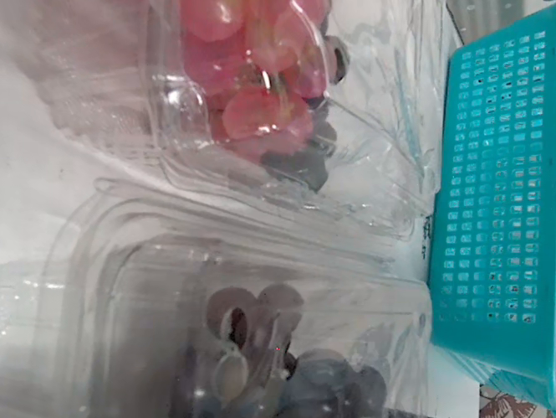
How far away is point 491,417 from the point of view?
749 mm

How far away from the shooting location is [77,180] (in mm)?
165

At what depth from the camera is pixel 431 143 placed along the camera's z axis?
1.659 feet

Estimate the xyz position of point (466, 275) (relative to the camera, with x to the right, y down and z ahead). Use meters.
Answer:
(0.159, 0.052, 0.473)

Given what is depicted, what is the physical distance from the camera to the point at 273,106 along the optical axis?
16.1 cm

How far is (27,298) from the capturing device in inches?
5.91

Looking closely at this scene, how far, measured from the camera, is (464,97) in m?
0.54

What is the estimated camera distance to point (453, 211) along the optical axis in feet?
1.65

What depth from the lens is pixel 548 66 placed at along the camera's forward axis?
0.49m

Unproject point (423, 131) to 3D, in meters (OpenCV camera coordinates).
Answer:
(0.126, -0.062, 0.486)

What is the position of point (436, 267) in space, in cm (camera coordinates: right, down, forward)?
(14.0, 4.9, 49.5)

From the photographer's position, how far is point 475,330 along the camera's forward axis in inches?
17.77
